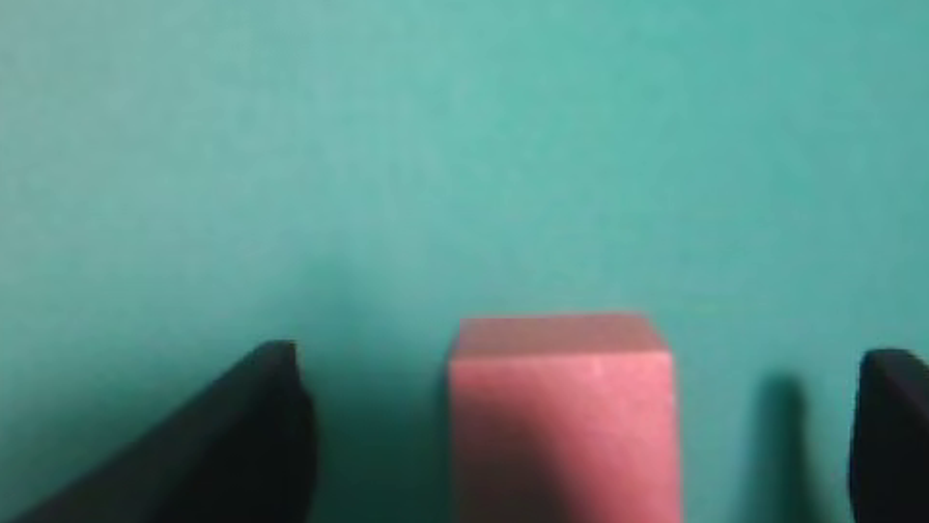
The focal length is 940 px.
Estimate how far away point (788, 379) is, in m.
0.154
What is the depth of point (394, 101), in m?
0.150
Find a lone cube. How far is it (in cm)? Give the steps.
Pixel: (563, 473)
Edges: (453, 458), (678, 446)
Apparent span = √((678 - 453)² + (458 - 446)²) = 225 px
True span ≈ 3.0 cm
Depth = focal length × true span / apparent span = 940 × 3.0 / 225 = 12.5 cm
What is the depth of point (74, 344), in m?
0.147
